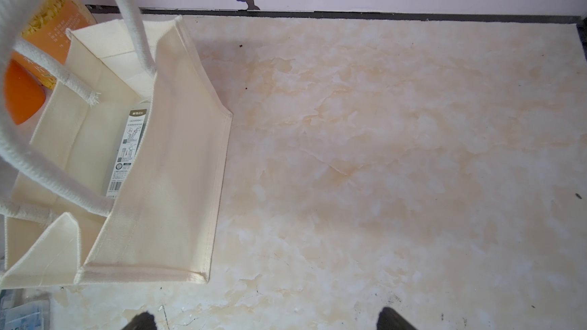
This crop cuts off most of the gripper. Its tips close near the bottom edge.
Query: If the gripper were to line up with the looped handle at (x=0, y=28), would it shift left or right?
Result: That's left.
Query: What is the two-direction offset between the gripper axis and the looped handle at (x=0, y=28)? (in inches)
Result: Move 3.6 inches left and 4.0 inches up.
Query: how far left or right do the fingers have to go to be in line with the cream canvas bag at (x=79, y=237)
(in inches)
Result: 5.5 inches left, more or less.
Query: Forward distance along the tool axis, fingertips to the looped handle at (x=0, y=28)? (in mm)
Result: 28 millimetres more.
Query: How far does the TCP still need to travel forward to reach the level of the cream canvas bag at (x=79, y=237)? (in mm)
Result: I'd say 74 millimetres.
